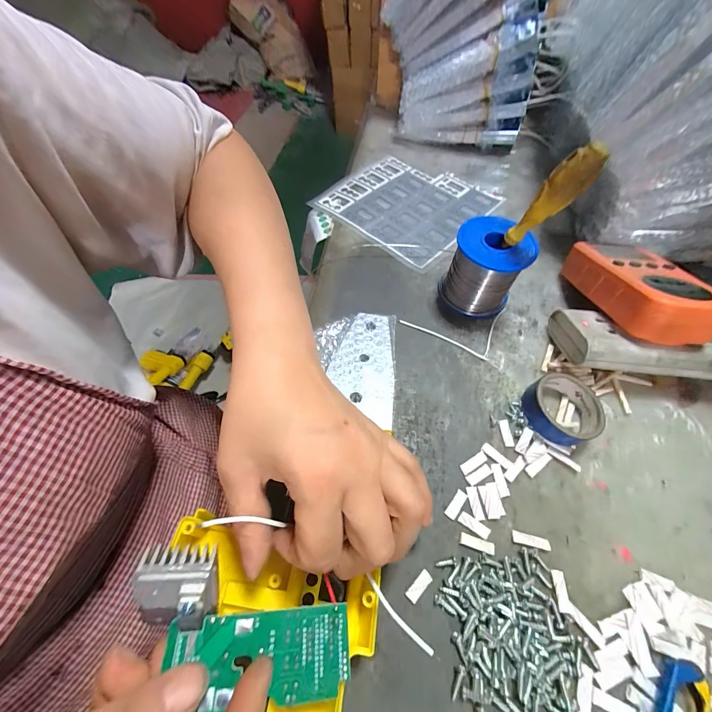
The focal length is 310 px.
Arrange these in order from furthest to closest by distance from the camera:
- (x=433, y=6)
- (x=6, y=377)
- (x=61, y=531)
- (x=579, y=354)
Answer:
(x=433, y=6), (x=579, y=354), (x=61, y=531), (x=6, y=377)

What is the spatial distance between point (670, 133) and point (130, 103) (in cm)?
39.0

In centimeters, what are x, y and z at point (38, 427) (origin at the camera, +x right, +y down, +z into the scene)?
(-16.5, 3.7, 16.2)

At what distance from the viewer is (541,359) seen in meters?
0.275

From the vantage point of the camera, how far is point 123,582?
250 mm

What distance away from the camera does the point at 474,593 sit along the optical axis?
0.599 ft

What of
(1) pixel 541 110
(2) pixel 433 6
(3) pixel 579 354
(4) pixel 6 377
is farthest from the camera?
(1) pixel 541 110

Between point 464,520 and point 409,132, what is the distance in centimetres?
49.1

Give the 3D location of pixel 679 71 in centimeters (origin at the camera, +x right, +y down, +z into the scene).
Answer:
(24.1, -21.2, 23.3)

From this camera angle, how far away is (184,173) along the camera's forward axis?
0.219 metres

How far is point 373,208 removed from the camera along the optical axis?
375mm

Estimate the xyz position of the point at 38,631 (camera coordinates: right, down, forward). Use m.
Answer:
(-0.210, 0.183, 0.207)

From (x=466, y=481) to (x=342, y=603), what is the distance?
110 mm

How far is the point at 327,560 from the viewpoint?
0.140 meters

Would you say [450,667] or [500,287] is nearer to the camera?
[450,667]

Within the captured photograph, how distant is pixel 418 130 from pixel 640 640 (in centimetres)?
55.2

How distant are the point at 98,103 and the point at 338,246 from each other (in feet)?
0.703

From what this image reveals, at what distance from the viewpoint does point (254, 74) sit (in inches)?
85.10

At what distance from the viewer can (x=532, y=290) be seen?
315mm

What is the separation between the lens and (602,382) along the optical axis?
258mm

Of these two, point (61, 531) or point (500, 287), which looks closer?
point (61, 531)

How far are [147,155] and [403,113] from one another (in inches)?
14.61

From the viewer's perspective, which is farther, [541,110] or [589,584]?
[541,110]
